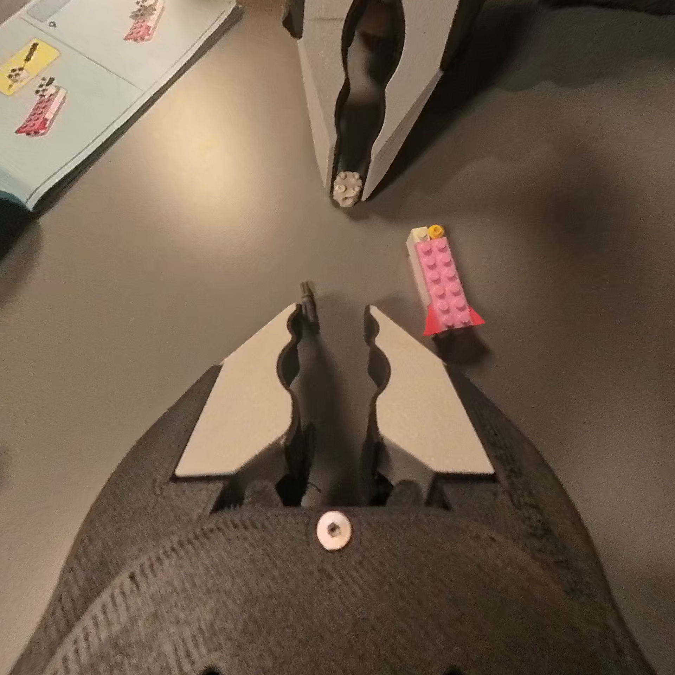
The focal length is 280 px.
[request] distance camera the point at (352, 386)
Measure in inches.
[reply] 5.8 in
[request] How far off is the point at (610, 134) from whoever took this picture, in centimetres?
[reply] 17.9 cm
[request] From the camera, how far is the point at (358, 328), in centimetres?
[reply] 15.3 cm
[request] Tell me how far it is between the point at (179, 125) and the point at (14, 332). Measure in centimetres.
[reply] 15.2 cm
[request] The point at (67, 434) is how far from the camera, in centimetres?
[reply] 14.0 cm
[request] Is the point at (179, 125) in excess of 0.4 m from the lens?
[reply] no
